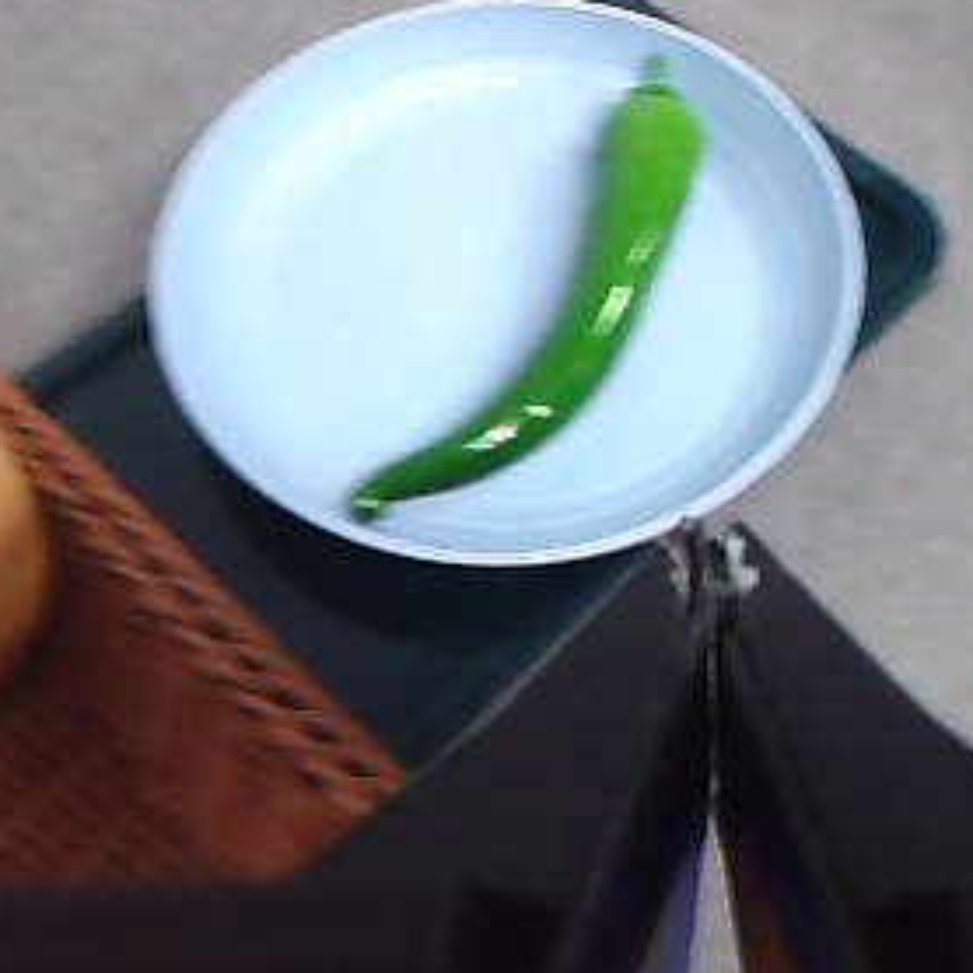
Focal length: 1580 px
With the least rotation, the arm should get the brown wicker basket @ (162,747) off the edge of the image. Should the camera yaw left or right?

Right

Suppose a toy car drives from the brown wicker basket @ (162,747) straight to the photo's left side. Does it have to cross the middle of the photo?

No

